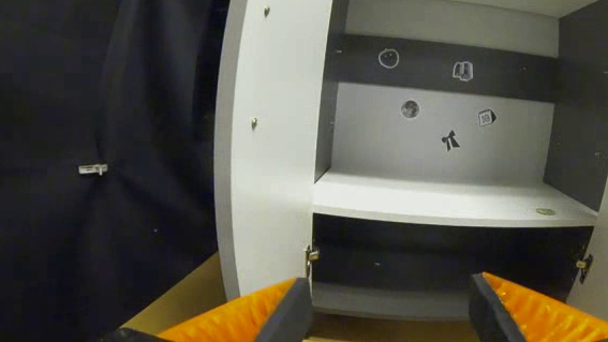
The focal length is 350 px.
In this image, the depth of the spot at [176, 189] is roughly 1038mm.
The spot at [314, 341] has a depth from the camera of 610mm.
A straight line from the spot at [314, 341] to the spot at [421, 277] would be 263mm long.
The depth of the spot at [555, 285] is 495mm.
Depth comparison of the spot at [321, 53] and the spot at [421, 277]: the farther is the spot at [421, 277].
As the crow flies, the spot at [393, 150] to the spot at [176, 189] is 685mm.
The distance from the camera to the spot at [393, 150] comes out to 737mm.
The z-distance from the camera to the spot at [364, 248] is 766mm.
